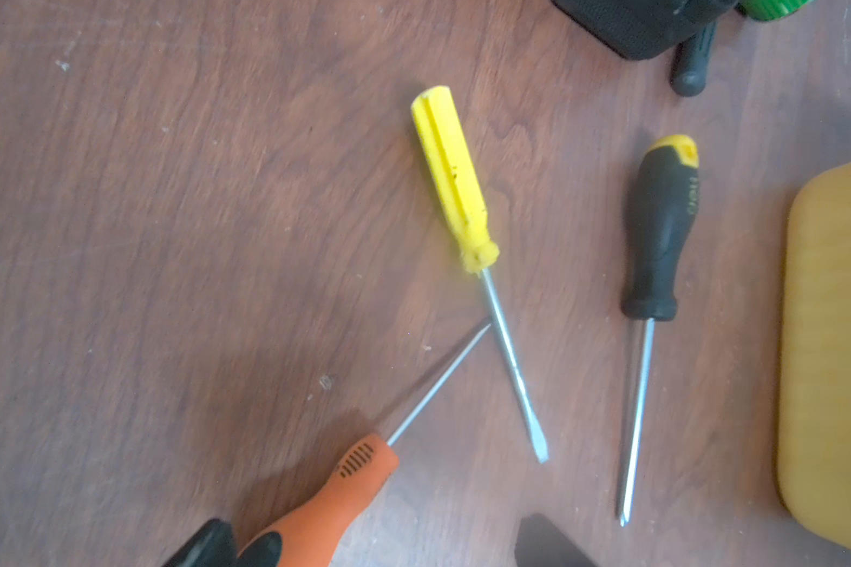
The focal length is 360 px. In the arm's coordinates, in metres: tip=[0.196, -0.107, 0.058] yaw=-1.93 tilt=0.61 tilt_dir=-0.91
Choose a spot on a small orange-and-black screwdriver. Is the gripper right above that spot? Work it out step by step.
Small orange-and-black screwdriver: at (316, 526)
Going straight down, the gripper lands at: (344, 475)
Gap right in the picture ~ -0.011 m
Gap up in the picture ~ -0.015 m
Picture right, in the arm's axes = (cos(yaw), sin(yaw)) = (cos(-1.93), sin(-1.93)) = (-0.352, -0.936)
Picture up, in the arm's axes = (-sin(yaw), cos(yaw)) = (0.936, -0.352)
Move = gap right * picture right + gap up * picture up = -0.011 * (-0.352, -0.936) + (-0.015) * (0.936, -0.352) = (-0.010, 0.016) m
Goal = tip + move = (0.196, -0.107) + (-0.010, 0.016) = (0.186, -0.091) m
Length of the move = sqrt((-0.010)**2 + 0.016**2) = 0.019 m
Lined up (within 0.02 m)? 0.019 < 0.02, so yes
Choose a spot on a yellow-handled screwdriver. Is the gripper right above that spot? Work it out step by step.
Yellow-handled screwdriver: at (455, 176)
Going straight down, the gripper lands at: (344, 475)
Gap right in the picture ~ 0.045 m
Gap up in the picture ~ 0.105 m
Picture right, in the arm's axes = (cos(yaw), sin(yaw)) = (cos(-1.93), sin(-1.93)) = (-0.352, -0.936)
Picture up, in the arm's axes = (-sin(yaw), cos(yaw)) = (0.936, -0.352)
Move = gap right * picture right + gap up * picture up = 0.045 * (-0.352, -0.936) + 0.105 * (0.936, -0.352) = (0.082, -0.079) m
Goal = tip + move = (0.196, -0.107) + (0.082, -0.079) = (0.278, -0.186) m
Length of the move = sqrt(0.082**2 + (-0.079)**2) = 0.114 m
Lined up (within 0.02 m)? 0.114 >= 0.02, so no
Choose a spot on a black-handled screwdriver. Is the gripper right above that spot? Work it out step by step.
Black-handled screwdriver: at (660, 230)
Going straight down, the gripper lands at: (344, 475)
Gap right in the picture ~ 0.160 m
Gap up in the picture ~ 0.095 m
Picture right, in the arm's axes = (cos(yaw), sin(yaw)) = (cos(-1.93), sin(-1.93)) = (-0.352, -0.936)
Picture up, in the arm's axes = (-sin(yaw), cos(yaw)) = (0.936, -0.352)
Move = gap right * picture right + gap up * picture up = 0.160 * (-0.352, -0.936) + 0.095 * (0.936, -0.352) = (0.033, -0.183) m
Goal = tip + move = (0.196, -0.107) + (0.033, -0.183) = (0.229, -0.290) m
Length of the move = sqrt(0.033**2 + (-0.183)**2) = 0.186 m
Lined up (within 0.02 m)? 0.186 >= 0.02, so no
